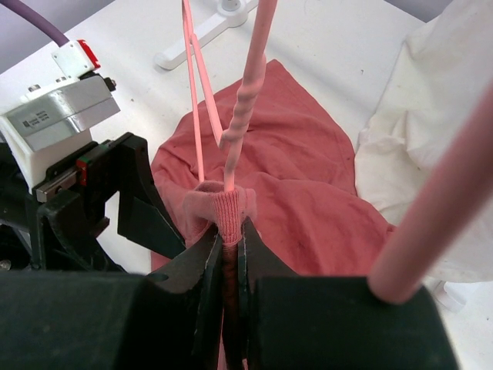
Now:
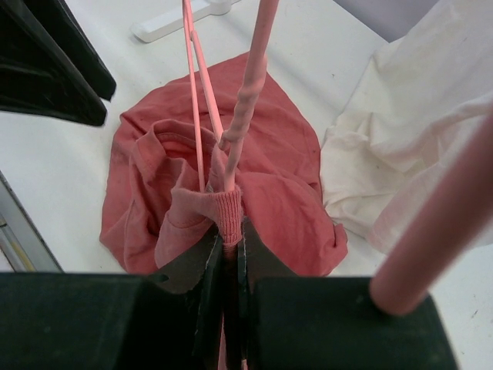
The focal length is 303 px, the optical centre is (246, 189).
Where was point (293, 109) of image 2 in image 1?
[322, 116]
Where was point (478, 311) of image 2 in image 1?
out of view
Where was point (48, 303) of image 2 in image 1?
on the gripper
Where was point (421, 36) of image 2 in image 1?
[460, 15]
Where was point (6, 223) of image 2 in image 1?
hidden
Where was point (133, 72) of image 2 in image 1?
[161, 102]
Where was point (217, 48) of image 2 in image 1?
[238, 63]
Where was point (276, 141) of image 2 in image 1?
[307, 154]
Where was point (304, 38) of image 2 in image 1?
[327, 35]
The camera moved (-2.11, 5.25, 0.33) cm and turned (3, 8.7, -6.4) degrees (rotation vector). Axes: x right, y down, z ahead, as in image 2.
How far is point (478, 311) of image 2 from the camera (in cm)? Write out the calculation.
In image 1: out of view, so can't triangulate
Estimated depth ≈ 39.9 cm
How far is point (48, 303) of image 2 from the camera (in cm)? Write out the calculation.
In image 1: it moves with the camera, so can't triangulate
Estimated depth ≈ 3.2 cm
